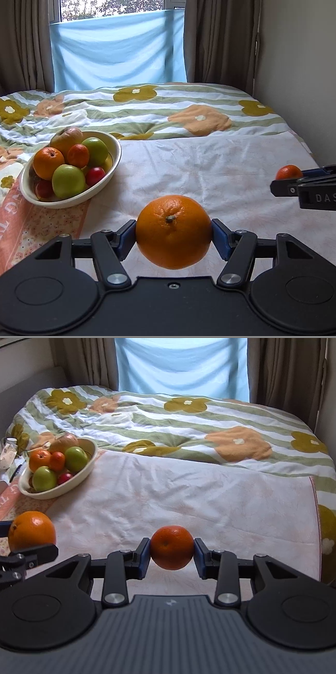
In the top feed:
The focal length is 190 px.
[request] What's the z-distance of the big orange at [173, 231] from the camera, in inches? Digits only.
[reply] 4.8
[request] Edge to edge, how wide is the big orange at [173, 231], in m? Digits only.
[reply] 0.053
